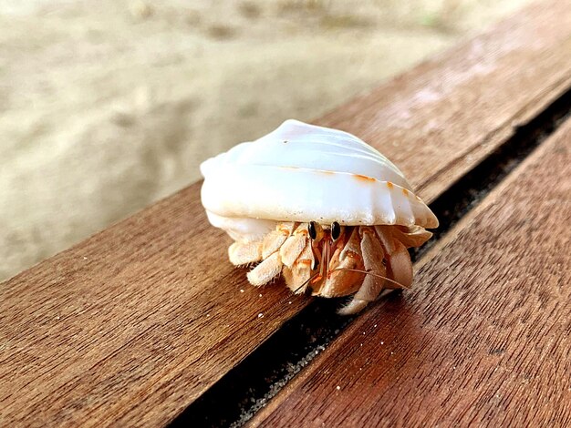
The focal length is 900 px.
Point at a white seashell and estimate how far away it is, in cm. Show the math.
Location: (306, 184)
Edges: (204, 180), (423, 202)
Apparent size = sqrt((423 - 204)^2 + (202 - 180)^2) = 220 px
True size ≈ 3.9 cm
Distance = focal length * true size / apparent size = 900 * 3.9 / 220 = 16.0 cm
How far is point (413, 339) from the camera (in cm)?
15.6
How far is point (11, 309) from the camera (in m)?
0.162
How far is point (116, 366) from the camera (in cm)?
15.0
